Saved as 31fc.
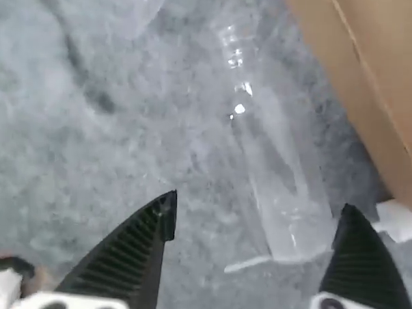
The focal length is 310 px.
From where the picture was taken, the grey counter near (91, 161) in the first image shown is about seventeen centimetres away.
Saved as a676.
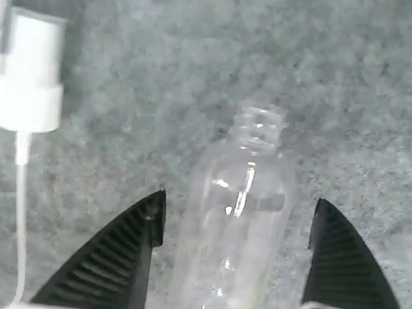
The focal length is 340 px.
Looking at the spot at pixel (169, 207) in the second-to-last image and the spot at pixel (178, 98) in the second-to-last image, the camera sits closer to the spot at pixel (169, 207) in the second-to-last image.
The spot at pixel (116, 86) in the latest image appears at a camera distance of fourteen centimetres.
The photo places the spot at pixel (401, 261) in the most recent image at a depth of eighteen centimetres.
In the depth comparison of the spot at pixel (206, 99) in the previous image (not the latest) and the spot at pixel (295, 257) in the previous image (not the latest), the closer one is the spot at pixel (206, 99) in the previous image (not the latest).
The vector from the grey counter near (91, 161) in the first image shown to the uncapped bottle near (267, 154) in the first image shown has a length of ten centimetres.
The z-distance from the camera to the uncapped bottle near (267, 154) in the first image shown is seventeen centimetres.
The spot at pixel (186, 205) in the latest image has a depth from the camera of sixteen centimetres.
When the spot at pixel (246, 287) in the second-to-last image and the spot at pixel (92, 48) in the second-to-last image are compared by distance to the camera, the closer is the spot at pixel (92, 48) in the second-to-last image.
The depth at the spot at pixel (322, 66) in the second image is fourteen centimetres.
